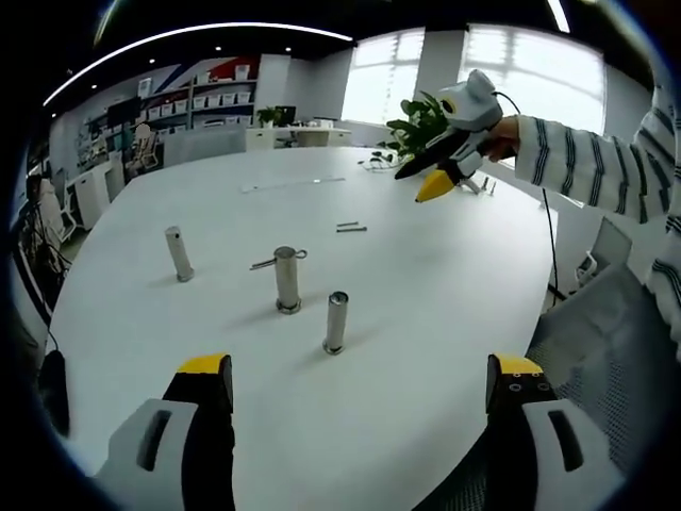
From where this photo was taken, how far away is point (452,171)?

That's 9.7 in.

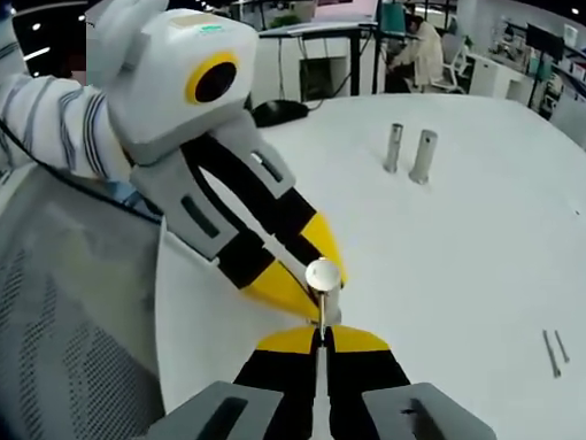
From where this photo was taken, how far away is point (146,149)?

That's 3.7 in.

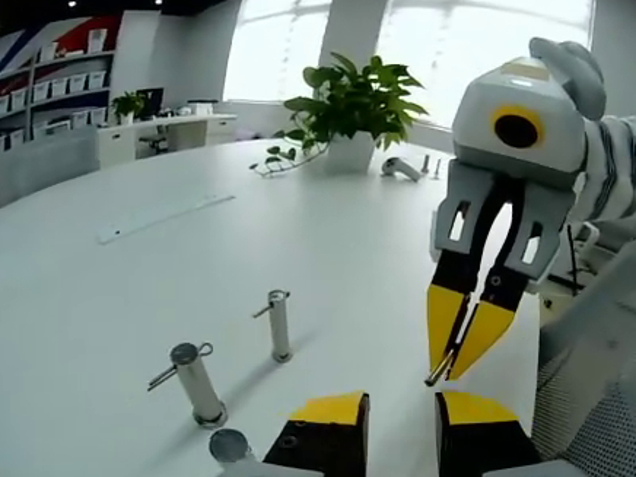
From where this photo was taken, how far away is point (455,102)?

That's 85.0 in.

